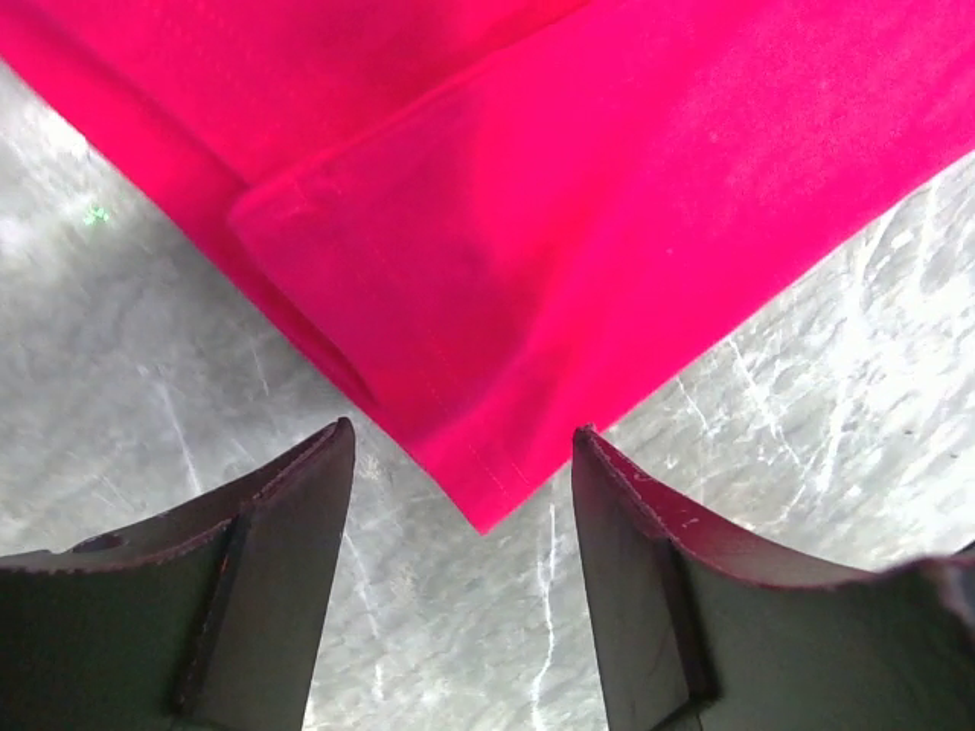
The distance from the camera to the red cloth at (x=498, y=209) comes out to 15.2 centimetres.
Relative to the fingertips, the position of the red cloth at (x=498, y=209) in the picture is higher.
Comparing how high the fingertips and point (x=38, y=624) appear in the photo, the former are higher.
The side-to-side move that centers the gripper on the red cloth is 0.9 centimetres to the right.
